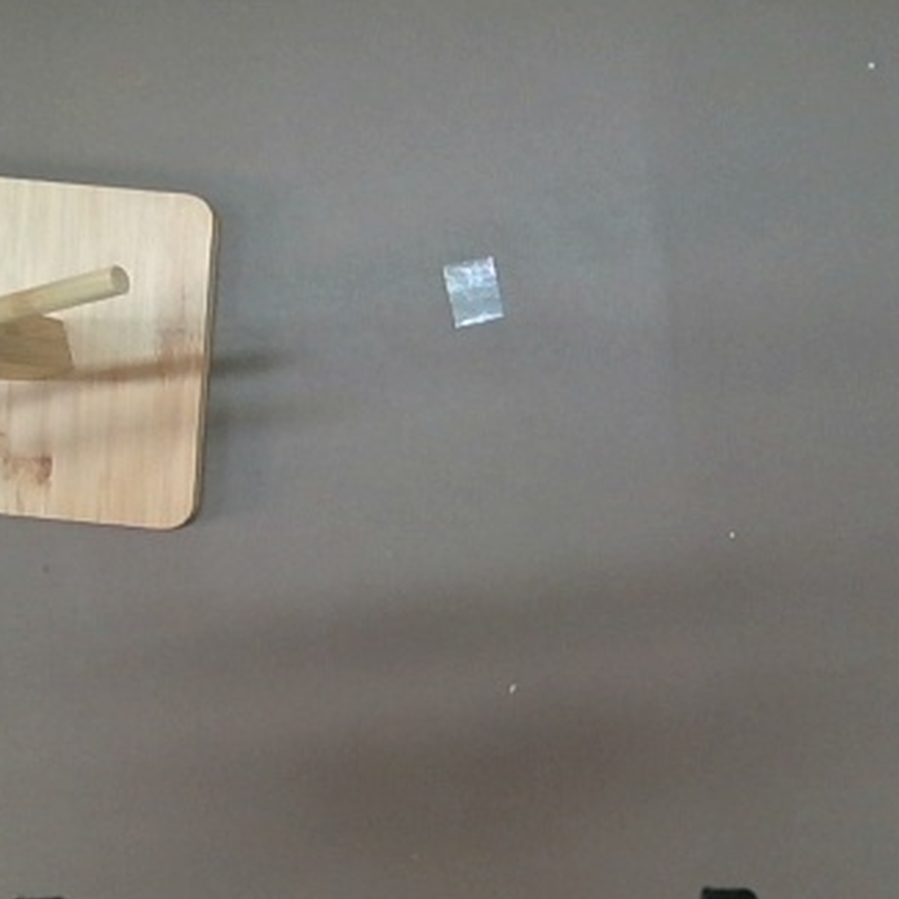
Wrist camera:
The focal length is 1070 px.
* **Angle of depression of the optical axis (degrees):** 88
